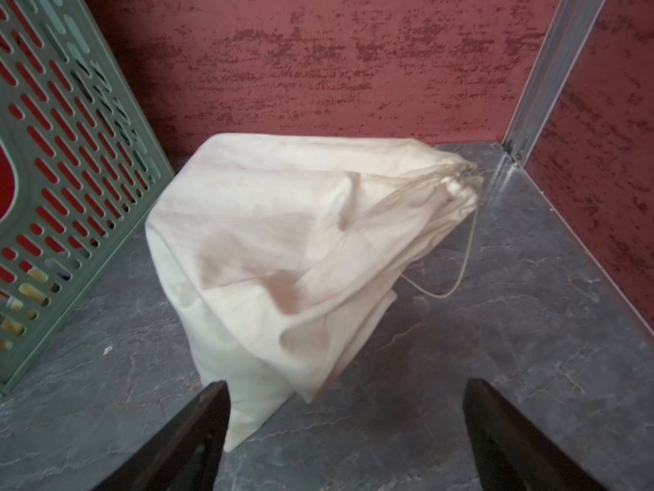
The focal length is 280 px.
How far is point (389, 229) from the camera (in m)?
0.125
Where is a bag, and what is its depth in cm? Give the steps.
Pixel: (289, 226)
Edges: (181, 171), (374, 327)
Span in pixels = sqrt((374 - 181)^2 + (327 - 171)^2) = 248 px
Actual span ≈ 14.2 cm
Distance = focal length * actual span / span in pixels = 280 * 14.2 / 248 = 16.0 cm
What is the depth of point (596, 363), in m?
0.217
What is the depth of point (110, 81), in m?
0.275
